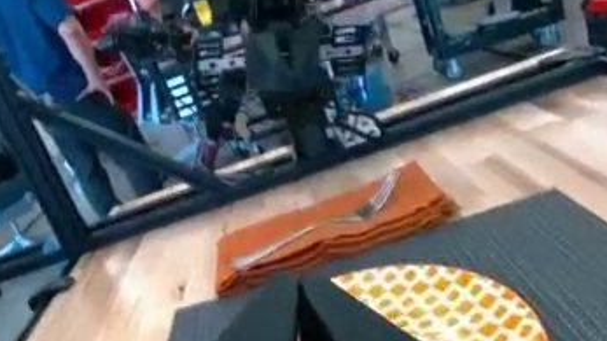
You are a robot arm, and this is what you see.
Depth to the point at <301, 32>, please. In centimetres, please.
Its depth is about 58.2 centimetres.
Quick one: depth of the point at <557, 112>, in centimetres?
About 68.8 centimetres.
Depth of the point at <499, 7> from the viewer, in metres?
Around 3.931 metres.
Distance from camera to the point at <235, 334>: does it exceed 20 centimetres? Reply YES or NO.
NO
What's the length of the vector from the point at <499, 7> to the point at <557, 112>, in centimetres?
Best guess: 352.9 centimetres.
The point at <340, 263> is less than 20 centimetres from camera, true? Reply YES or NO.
NO
